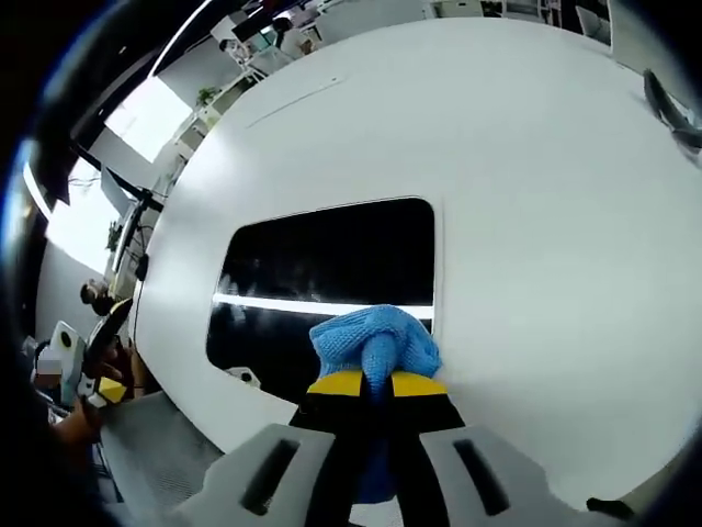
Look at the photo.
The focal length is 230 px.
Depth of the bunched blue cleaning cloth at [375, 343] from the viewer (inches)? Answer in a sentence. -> Along the camera's viewing axis, the bunched blue cleaning cloth at [375, 343] is 4.0 inches out.
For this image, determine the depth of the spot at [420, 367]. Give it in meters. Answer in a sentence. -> Seen from the camera, the spot at [420, 367] lies at a depth of 0.107 meters.
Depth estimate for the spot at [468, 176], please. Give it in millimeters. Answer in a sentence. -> Measured from the camera, the spot at [468, 176] is 161 millimeters away.
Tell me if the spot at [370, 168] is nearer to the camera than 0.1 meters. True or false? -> False
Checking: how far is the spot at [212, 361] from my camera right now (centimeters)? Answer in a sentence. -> Relative to the camera, the spot at [212, 361] sits at a depth of 19.1 centimeters.
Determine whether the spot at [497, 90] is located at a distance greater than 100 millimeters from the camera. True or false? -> True
